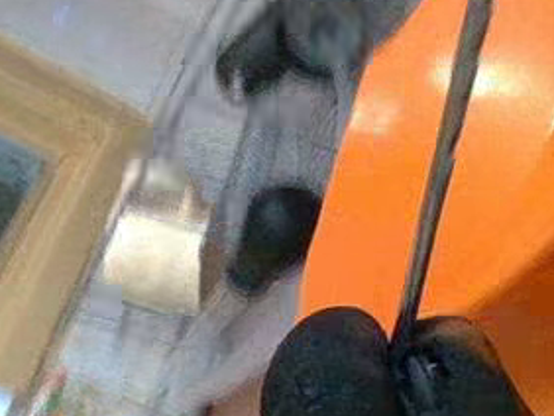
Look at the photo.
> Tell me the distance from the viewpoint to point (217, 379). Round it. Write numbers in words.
Twenty inches.
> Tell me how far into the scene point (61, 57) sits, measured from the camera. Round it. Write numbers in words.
Thirty-one inches.
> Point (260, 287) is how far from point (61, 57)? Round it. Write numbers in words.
Seventeen inches.
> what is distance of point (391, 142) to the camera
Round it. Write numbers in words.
Twelve inches.
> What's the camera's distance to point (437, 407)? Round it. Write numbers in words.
Three inches.
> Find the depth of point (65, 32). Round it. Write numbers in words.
Thirty-two inches.
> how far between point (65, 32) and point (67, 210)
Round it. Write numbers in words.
Eight inches.
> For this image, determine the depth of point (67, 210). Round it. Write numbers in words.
Twenty-seven inches.
